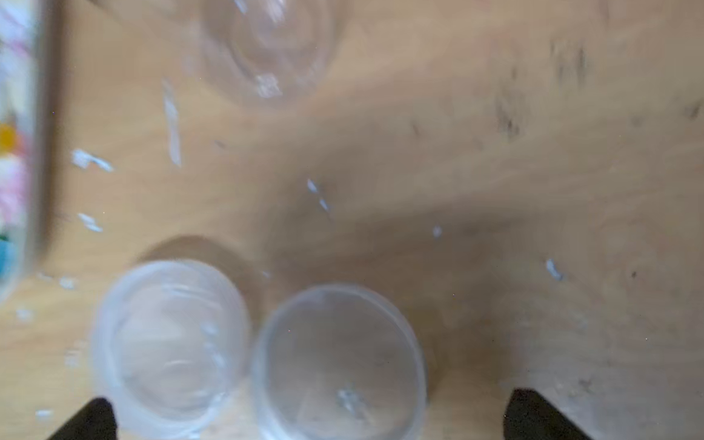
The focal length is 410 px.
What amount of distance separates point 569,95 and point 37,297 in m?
0.204

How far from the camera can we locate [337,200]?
0.459 ft

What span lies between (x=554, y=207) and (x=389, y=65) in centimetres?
6.7

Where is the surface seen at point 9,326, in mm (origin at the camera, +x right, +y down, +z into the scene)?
(-138, 40, 152)

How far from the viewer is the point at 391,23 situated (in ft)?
0.458

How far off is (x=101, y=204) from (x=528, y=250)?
0.503 ft

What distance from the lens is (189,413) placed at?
0.142m

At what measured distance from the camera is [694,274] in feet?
0.424

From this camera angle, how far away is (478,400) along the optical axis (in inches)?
5.27

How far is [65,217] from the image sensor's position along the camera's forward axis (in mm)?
151

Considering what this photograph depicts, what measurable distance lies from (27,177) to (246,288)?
95 mm

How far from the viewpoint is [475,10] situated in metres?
0.137

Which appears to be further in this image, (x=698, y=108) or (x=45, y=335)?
(x=45, y=335)

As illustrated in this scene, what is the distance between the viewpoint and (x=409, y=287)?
0.137 m

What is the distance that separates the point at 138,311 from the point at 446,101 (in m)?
0.130

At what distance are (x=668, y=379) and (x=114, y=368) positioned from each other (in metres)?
0.177

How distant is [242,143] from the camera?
5.67 inches

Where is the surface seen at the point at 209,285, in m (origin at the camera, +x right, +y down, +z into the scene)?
(-0.051, 0.021, 0.141)

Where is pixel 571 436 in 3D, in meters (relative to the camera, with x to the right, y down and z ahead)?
(0.042, 0.039, 0.090)
